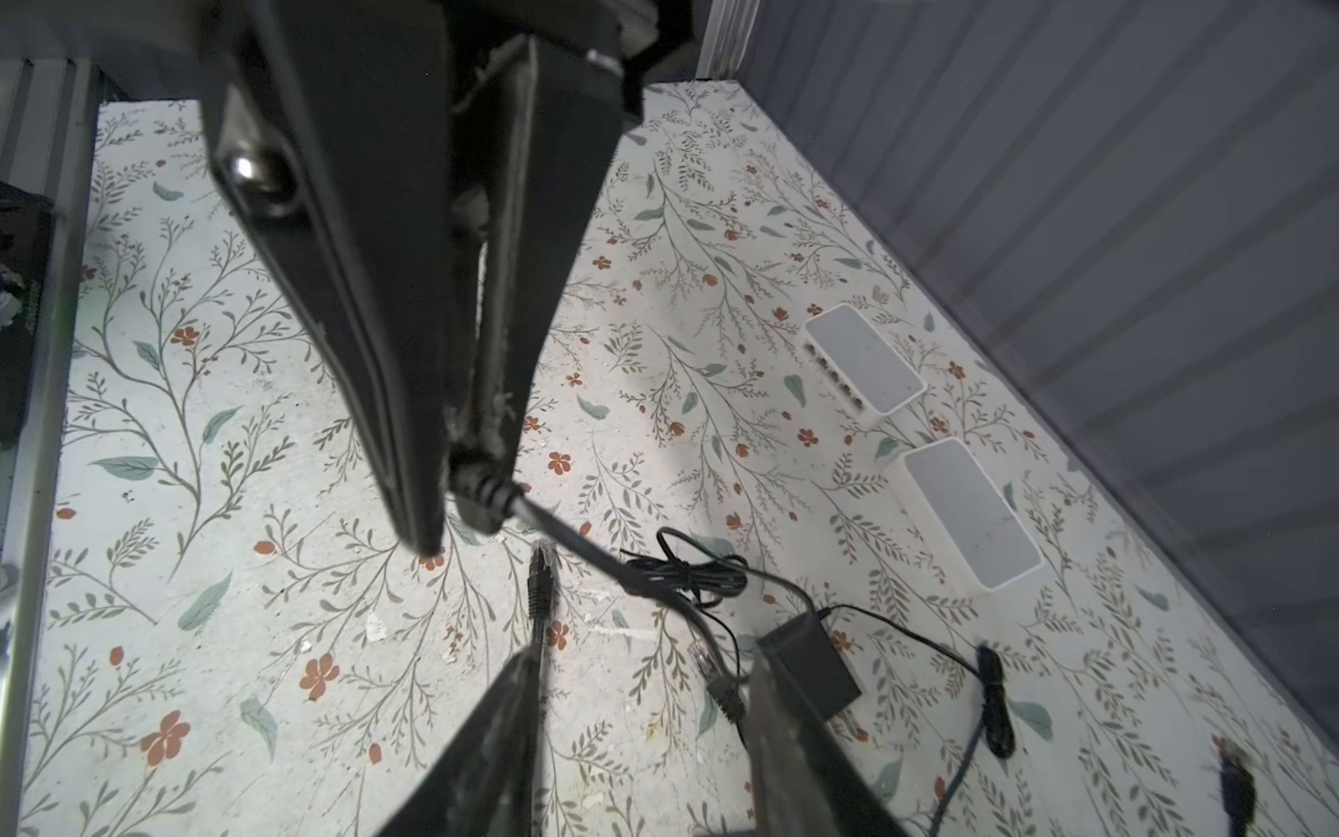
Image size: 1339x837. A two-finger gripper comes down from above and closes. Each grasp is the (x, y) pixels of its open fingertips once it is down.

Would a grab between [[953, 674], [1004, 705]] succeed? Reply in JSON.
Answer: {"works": true}

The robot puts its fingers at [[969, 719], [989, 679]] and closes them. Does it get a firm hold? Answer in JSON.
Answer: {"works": false, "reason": "too_narrow"}

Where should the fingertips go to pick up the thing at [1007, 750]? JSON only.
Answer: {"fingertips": [[935, 701], [1024, 757]]}

